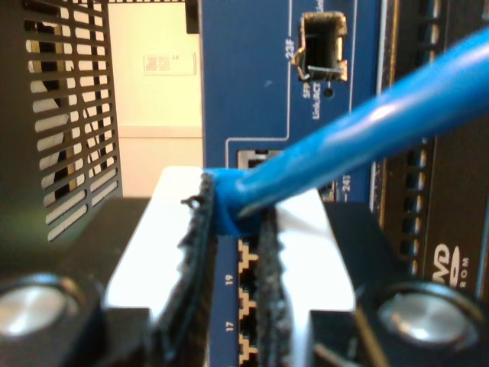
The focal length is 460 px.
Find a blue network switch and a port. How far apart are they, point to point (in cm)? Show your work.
Blue network switch: pixel (260, 108), depth ≈ 12.2 cm
Port: pixel (318, 60), depth ≈ 11.8 cm
Gap across the image ≈ 1.8 cm
Depth gap = 12.2 − 11.8 = 0.4 cm
Straight-line distance = √(gap across the image² + depth gap²) = √(1.8² + 0.4²) = 1.8 cm
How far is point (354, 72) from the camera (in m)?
0.12
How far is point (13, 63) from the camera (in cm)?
31.6
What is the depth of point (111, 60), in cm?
52.5
